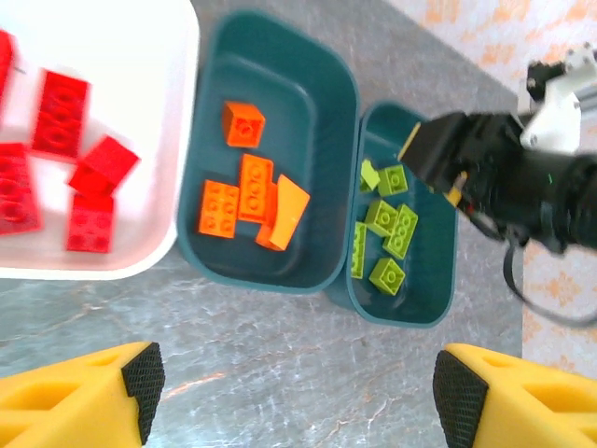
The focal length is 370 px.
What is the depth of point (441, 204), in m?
0.463
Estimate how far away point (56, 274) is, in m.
0.229
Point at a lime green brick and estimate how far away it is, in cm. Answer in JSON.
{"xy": [386, 275], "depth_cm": 43.6}
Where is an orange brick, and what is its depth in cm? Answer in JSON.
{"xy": [243, 121], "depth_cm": 35.0}
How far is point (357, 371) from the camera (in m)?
0.428
